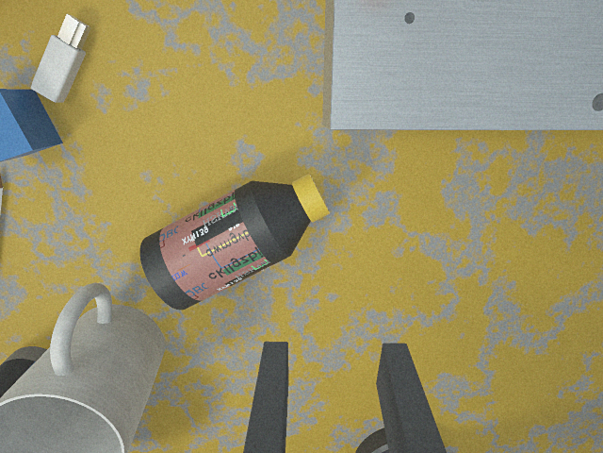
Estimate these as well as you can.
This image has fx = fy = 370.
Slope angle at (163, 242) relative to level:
57 deg
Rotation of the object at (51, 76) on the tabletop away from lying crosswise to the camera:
57 deg
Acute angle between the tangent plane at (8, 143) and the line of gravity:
90 deg
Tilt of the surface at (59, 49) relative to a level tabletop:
0 deg
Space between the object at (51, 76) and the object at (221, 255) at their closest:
3.9 in
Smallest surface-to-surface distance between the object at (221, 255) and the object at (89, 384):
1.5 in
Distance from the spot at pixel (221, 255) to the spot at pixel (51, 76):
6.0 in
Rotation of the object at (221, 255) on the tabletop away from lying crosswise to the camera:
27 deg
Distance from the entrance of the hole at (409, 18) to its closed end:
0.3 in
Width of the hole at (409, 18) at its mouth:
0.2 in
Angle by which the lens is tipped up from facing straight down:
20 deg
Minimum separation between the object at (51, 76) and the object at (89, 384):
4.6 in
